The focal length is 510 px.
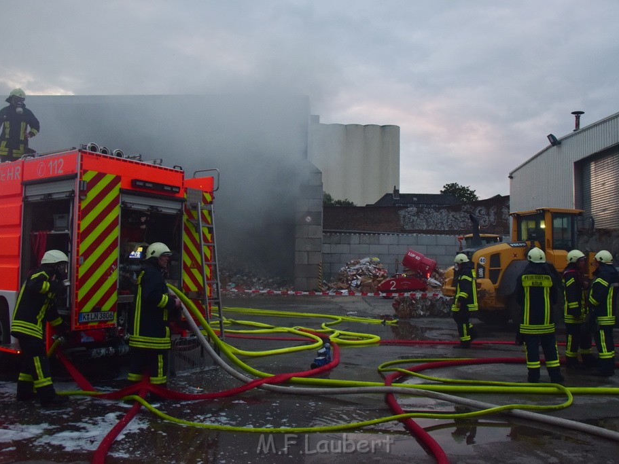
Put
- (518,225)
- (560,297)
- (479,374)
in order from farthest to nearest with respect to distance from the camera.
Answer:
(518,225) > (560,297) > (479,374)

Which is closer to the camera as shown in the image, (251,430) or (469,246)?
(251,430)

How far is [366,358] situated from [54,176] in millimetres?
4085

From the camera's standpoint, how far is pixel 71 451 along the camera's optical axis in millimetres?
3439

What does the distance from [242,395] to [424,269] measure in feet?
35.3

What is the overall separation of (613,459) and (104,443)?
3286mm

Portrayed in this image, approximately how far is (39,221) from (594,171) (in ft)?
45.3

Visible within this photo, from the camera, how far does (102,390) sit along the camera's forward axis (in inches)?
193

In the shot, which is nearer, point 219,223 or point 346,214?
point 219,223

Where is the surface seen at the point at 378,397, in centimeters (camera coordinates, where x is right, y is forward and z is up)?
(63, 470, -152)

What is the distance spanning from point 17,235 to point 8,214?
31cm

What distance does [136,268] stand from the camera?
18.3ft

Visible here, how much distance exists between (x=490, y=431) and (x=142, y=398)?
9.12ft

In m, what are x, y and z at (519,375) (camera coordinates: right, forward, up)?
(2.30, 5.56, -1.57)

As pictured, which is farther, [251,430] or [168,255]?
[168,255]

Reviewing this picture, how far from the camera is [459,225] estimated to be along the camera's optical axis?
989 inches

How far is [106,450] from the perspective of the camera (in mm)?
3264

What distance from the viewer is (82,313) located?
4637mm

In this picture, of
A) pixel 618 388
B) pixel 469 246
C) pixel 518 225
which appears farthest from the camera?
pixel 469 246

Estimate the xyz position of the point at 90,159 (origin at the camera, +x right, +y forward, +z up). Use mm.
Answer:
(-2063, 4908, 686)

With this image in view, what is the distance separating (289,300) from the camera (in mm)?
14093

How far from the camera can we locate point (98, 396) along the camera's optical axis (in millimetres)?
4550

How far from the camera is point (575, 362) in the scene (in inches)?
237
